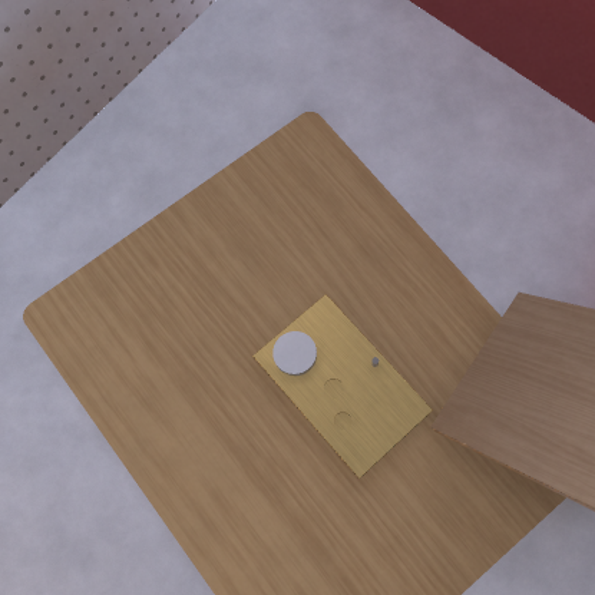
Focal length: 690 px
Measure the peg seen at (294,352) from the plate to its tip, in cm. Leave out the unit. 1
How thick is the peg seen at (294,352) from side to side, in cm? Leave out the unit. 4
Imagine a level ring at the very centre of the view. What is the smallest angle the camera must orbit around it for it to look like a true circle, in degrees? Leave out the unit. 17
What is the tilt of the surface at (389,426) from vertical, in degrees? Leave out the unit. 90
